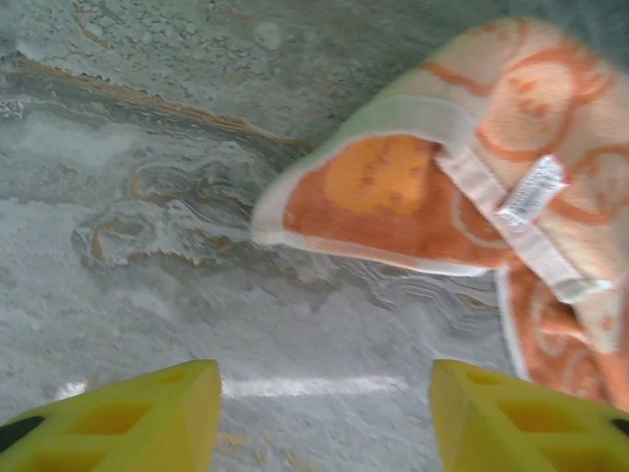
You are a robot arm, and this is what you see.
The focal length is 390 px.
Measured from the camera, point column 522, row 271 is 20 centimeters away.
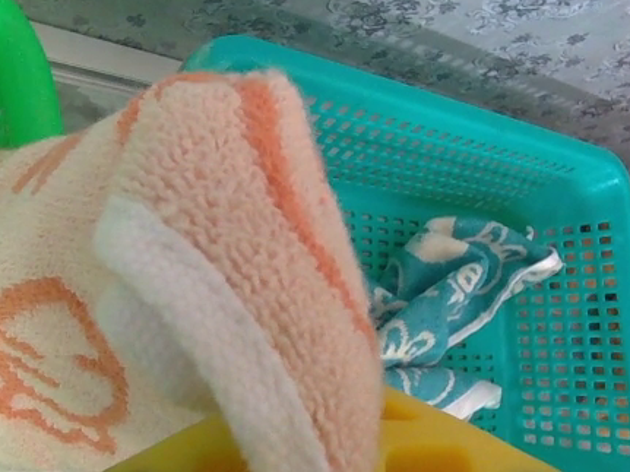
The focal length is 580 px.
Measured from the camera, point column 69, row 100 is 32 centimeters away.
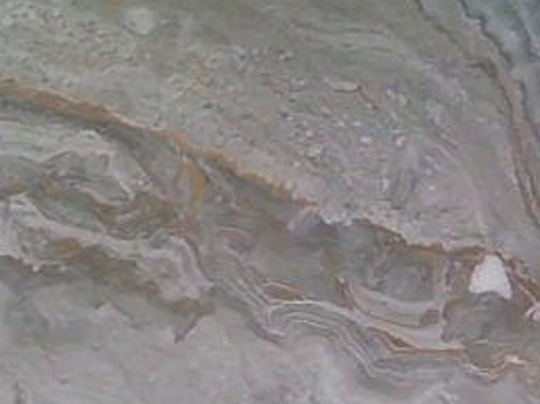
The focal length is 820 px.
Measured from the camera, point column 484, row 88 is 35 centimeters away.
